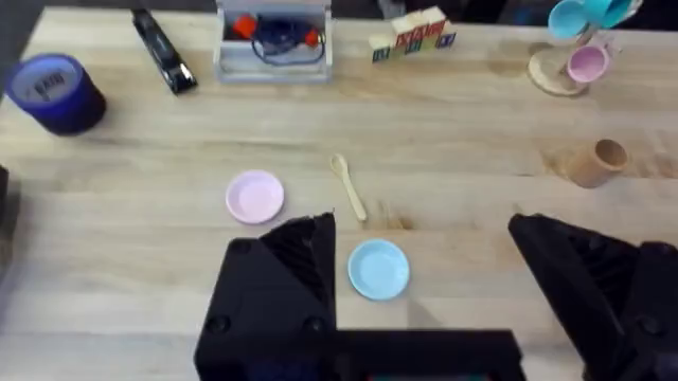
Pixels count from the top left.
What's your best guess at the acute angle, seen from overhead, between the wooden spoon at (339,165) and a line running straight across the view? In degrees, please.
66
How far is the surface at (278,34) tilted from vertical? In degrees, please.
87
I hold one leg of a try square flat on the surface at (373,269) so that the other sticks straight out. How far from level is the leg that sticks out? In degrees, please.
88
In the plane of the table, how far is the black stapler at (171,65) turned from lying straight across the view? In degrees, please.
53
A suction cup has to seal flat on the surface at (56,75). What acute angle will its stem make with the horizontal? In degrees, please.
84
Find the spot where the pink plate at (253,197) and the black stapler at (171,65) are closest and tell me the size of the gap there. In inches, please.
7.0
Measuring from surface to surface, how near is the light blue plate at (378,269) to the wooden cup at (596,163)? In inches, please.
11.1
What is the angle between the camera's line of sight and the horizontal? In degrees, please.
64
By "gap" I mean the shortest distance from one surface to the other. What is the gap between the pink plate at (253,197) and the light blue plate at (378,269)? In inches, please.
4.6
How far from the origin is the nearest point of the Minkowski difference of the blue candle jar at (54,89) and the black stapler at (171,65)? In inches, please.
3.5
